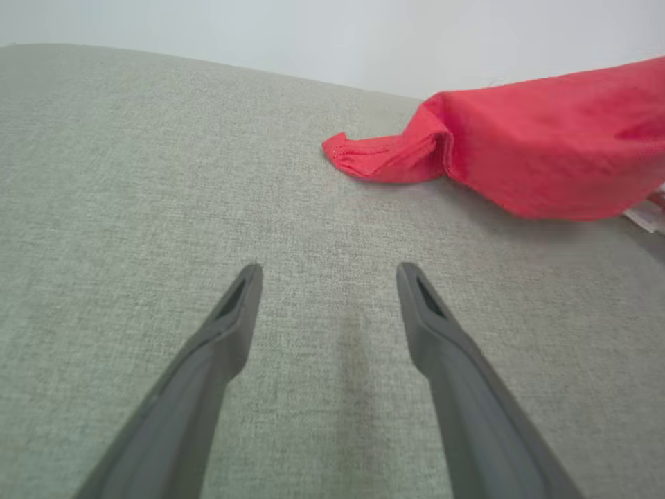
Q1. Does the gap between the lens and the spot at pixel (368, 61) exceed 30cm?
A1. yes

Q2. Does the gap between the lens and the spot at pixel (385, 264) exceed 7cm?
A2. yes

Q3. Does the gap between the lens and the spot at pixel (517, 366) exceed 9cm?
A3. yes

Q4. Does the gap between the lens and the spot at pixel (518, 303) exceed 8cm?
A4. yes

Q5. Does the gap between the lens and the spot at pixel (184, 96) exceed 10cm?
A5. yes

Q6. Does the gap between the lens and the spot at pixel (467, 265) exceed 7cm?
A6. yes

